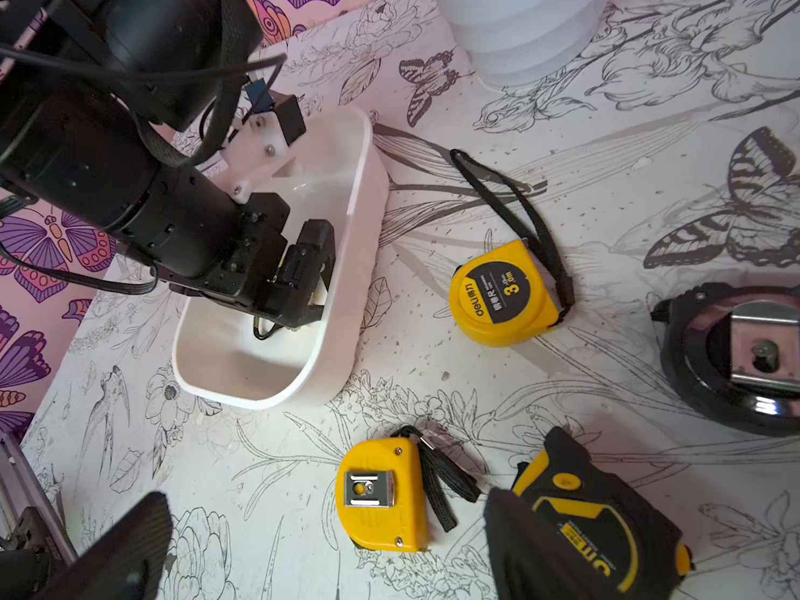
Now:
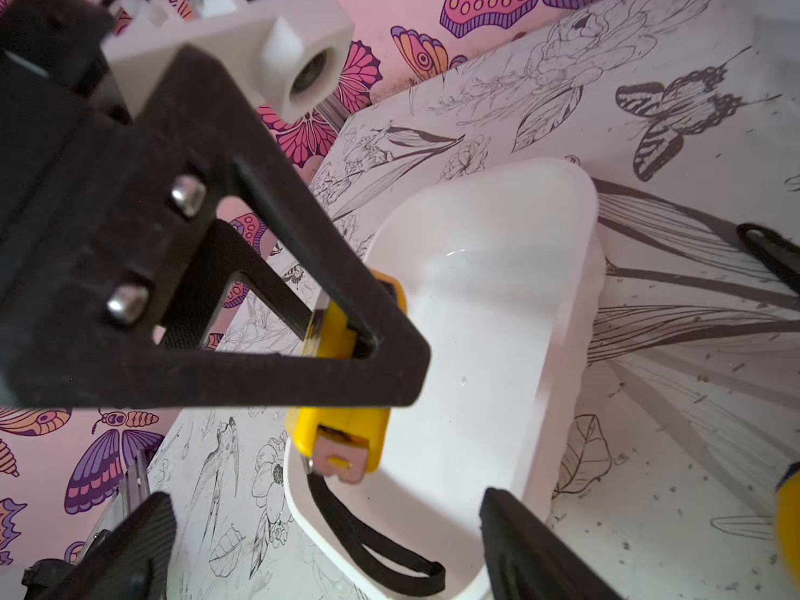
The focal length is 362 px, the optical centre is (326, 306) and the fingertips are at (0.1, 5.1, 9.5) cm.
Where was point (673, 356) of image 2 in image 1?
[421, 232]
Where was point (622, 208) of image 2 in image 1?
[400, 145]
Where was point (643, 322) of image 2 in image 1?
[408, 216]
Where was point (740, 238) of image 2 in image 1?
[451, 158]
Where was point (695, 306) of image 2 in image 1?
[432, 201]
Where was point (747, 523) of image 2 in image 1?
[447, 310]
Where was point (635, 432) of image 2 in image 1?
[403, 280]
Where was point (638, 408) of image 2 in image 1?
[405, 266]
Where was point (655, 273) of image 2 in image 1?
[415, 185]
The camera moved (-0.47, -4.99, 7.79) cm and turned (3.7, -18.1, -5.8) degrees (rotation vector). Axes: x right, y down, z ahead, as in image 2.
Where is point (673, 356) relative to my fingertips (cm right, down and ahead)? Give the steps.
In image 1: (421, 232)
Lens distortion: small
Corrected for the turn = (421, 232) rotated by (-3.7, 18.1, 5.8) degrees = (565, 265)
Disparity in x = 565 - 673 = -108 px
Pixels from centre = 565 - 326 = 239 px
Depth = (focal length * move right - pixels from centre * move ahead) / disparity = (362 * (-0.47) - 239 * 7.79) / (-108) = (-170.14 - 1861.81) / (-108) = -2031.95 / (-108) = 18.8 cm
Right of the camera: about 18.0 cm
Down from the camera: about 2.4 cm
Offset = (right, down, depth) - fingertips = (18.0, 2.4, 18.8) - (0.1, 5.1, 9.5) = (17.9, -2.7, 9.3) cm
Would closing now pinch that exact spot? no
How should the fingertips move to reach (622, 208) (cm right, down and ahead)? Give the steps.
In image 1: (400, 145)
Lens distortion: small
Corrected for the turn = (400, 145) rotated by (-3.7, 18.1, 5.8) degrees = (545, 168)
Disparity in x = 545 - 622 = -77 px
Pixels from centre = 545 - 326 = 219 px
Depth = (focal length * move right - pixels from centre * move ahead) / disparity = (362 * (-0.47) - 219 * 7.79) / (-77) = (-170.14 - 1706.01) / (-77) = -1876.15 / (-77) = 24.4 cm
Right of the camera: about 20.0 cm
Down from the camera: about -6.2 cm
Offset = (right, down, depth) - fingertips = (20.0, -6.2, 24.4) - (0.1, 5.1, 9.5) = (19.9, -11.3, 14.9) cm
Would closing now pinch that exact spot? no
